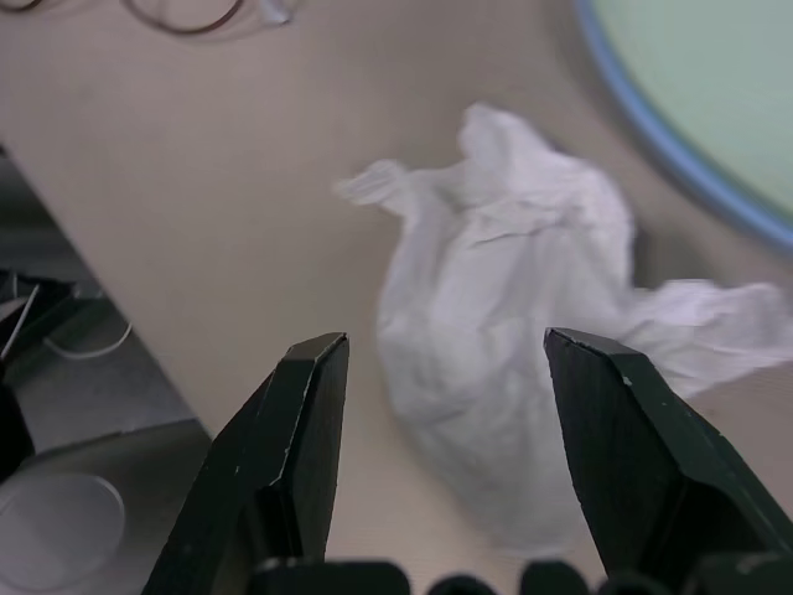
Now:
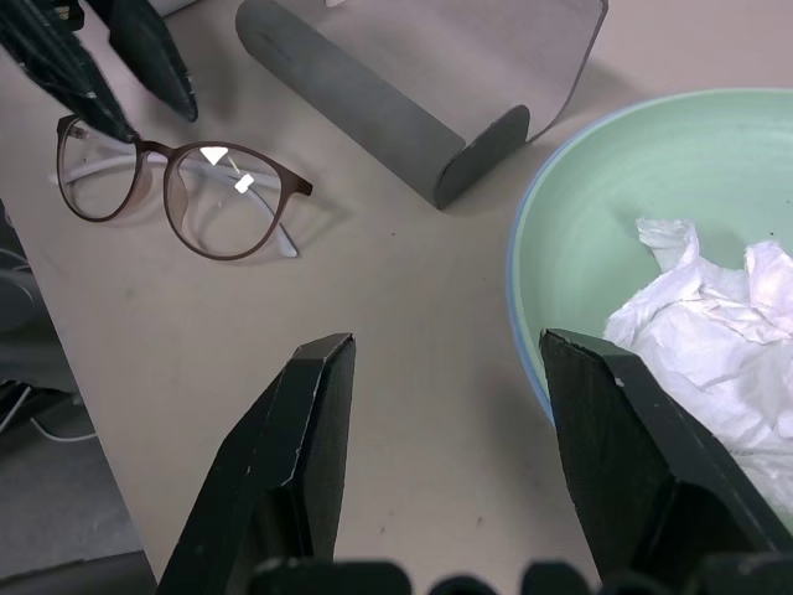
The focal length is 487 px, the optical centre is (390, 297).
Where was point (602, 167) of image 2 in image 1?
out of view
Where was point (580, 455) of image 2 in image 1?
on the gripper
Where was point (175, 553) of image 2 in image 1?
on the gripper
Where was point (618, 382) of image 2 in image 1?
on the gripper
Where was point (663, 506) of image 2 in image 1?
on the gripper
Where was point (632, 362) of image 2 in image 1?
on the gripper
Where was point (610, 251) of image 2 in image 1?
out of view
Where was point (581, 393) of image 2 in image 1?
on the gripper
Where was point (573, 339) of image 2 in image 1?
on the gripper
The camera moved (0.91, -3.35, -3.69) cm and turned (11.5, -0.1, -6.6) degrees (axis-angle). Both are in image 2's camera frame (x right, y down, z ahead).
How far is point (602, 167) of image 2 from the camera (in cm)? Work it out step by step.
Match in image 1: out of view, so can't triangulate
Depth by eye ≈ 15.7 cm
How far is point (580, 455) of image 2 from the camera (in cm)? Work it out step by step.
Match in image 1: it moves with the camera, so can't triangulate
Depth by eye ≈ 7.3 cm
